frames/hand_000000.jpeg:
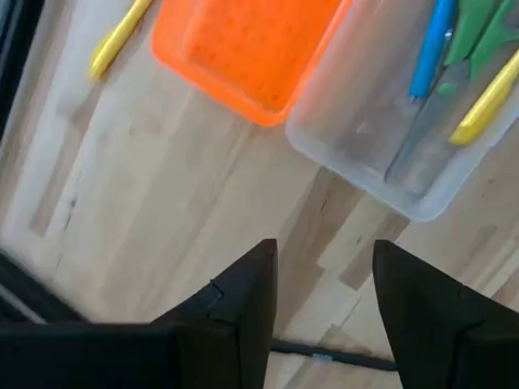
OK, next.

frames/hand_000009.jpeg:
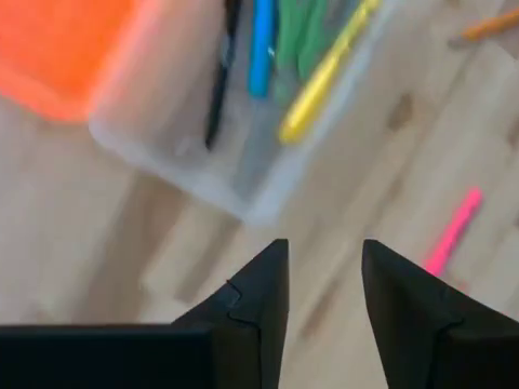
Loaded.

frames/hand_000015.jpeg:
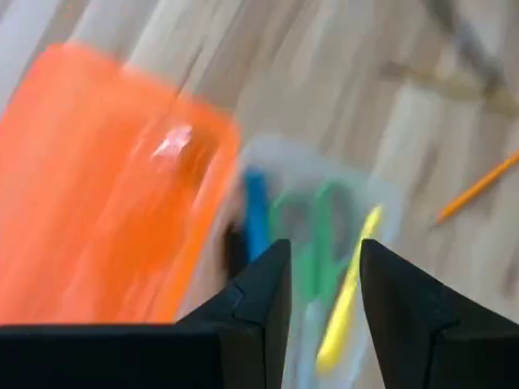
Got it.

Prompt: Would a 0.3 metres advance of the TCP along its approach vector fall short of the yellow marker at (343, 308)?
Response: no

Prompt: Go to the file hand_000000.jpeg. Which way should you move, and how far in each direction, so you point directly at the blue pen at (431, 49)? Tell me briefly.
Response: Roughly 0.087 metres right and 0.071 metres up.

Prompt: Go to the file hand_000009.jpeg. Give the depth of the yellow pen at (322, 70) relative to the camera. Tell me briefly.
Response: Estimated at 0.263 metres.

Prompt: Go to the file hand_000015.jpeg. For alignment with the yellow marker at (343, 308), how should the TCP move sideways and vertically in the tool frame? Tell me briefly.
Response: Move 0.025 metres right and 0.122 metres down.

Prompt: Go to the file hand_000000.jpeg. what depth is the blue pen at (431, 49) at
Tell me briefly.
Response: About 0.256 metres from the camera.

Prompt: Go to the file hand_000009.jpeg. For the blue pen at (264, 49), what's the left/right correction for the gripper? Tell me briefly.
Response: I'd say 0.035 metres left.

